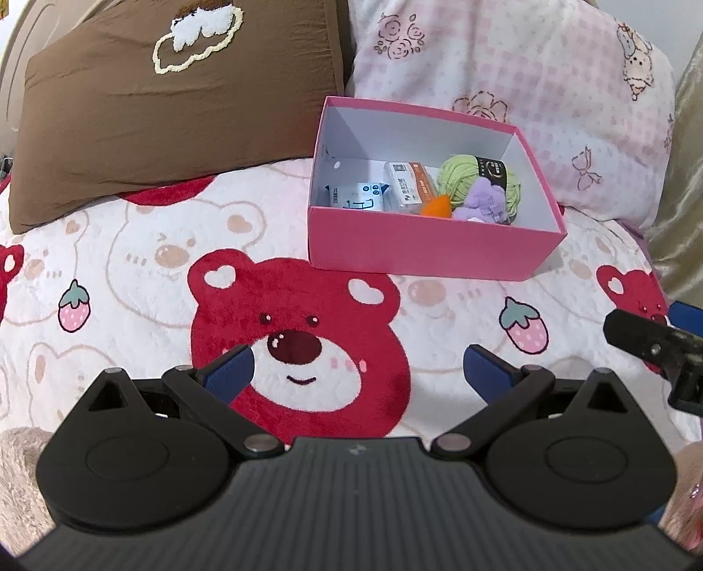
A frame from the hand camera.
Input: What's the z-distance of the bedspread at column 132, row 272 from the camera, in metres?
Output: The depth is 0.348 metres.
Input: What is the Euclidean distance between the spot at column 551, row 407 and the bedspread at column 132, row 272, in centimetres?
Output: It comes to 43.6 centimetres.
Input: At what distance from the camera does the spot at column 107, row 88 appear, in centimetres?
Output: 33.0 centimetres from the camera.
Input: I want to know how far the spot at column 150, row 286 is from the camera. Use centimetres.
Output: Around 34.2 centimetres.
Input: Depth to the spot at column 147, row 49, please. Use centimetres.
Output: Approximately 32.5 centimetres.
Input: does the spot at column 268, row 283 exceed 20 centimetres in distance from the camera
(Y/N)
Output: Y
